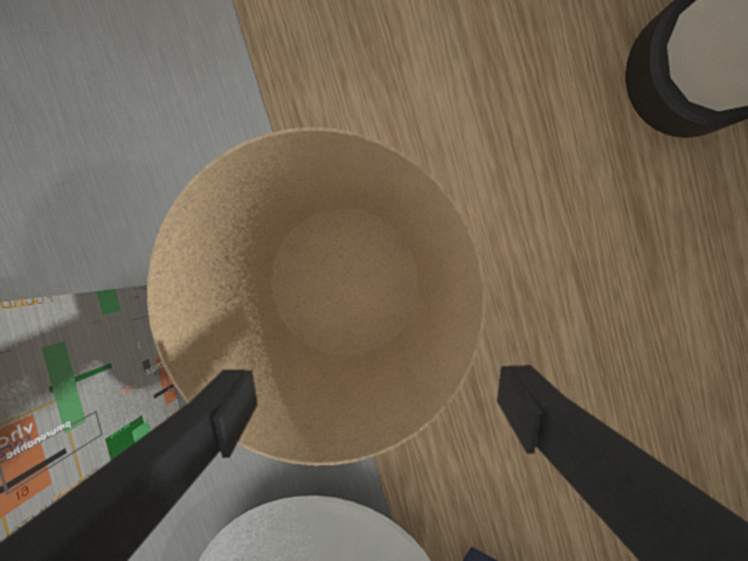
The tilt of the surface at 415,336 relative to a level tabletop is 77 deg.
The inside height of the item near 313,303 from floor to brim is 97 mm.
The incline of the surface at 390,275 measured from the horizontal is 0 deg.
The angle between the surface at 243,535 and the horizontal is 32 deg.
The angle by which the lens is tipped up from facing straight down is 5 deg.
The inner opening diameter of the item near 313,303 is 139 mm.
